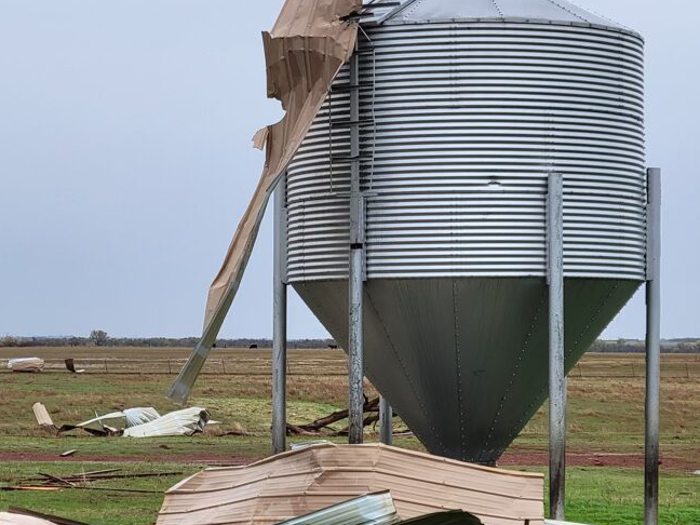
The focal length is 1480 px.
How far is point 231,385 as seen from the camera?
239ft

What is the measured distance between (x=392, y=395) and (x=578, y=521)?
3634 mm

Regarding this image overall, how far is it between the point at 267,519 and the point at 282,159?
16.6 feet

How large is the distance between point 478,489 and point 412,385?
3513mm

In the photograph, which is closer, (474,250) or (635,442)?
(474,250)

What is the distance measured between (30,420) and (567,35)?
110ft

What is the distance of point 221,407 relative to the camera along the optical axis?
54.2 m

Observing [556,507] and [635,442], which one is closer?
[556,507]

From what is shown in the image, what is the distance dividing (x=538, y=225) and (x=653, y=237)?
2180mm

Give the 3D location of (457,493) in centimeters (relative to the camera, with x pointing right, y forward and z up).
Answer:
(131, 1818, -282)

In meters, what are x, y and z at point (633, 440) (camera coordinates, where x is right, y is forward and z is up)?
(9.30, 48.92, -5.83)

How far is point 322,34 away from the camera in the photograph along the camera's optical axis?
66.5 feet

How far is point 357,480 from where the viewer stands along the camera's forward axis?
1786 cm

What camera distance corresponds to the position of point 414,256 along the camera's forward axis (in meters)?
19.9

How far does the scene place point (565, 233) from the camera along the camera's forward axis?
2010 cm

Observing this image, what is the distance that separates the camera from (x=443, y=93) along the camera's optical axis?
787 inches

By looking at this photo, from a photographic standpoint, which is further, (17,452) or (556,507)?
(17,452)

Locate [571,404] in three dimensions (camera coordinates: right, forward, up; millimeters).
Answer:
(8983, 60291, -5748)

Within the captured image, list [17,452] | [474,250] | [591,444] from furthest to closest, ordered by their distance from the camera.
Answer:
[591,444] → [17,452] → [474,250]

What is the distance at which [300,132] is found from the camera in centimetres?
2017

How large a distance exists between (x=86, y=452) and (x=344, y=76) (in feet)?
65.9

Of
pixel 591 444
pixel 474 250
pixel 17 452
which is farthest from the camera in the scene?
pixel 591 444

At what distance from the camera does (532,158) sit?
65.7 ft
